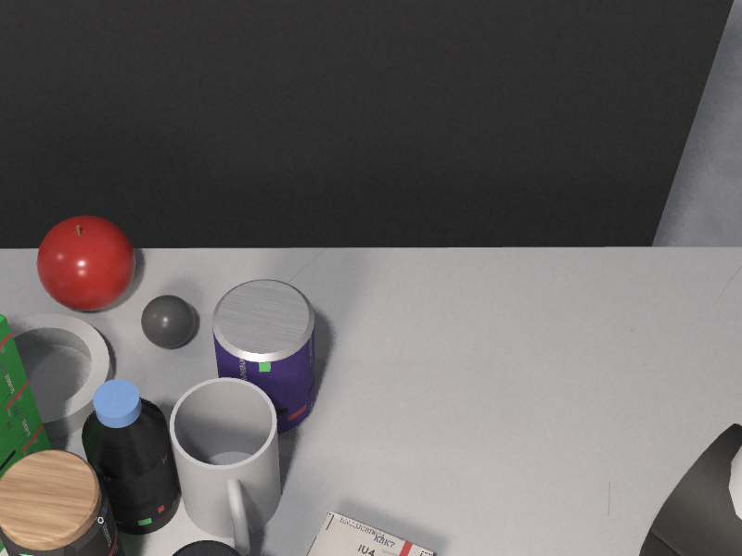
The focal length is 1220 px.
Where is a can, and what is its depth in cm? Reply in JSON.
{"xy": [269, 345], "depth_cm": 86.8}
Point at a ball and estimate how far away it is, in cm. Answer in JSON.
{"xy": [168, 321], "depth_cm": 96.5}
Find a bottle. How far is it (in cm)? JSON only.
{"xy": [132, 458], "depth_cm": 81.5}
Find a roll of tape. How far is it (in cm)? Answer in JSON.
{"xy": [77, 339], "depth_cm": 97.7}
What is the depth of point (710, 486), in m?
0.784
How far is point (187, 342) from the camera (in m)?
1.000
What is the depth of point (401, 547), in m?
0.864
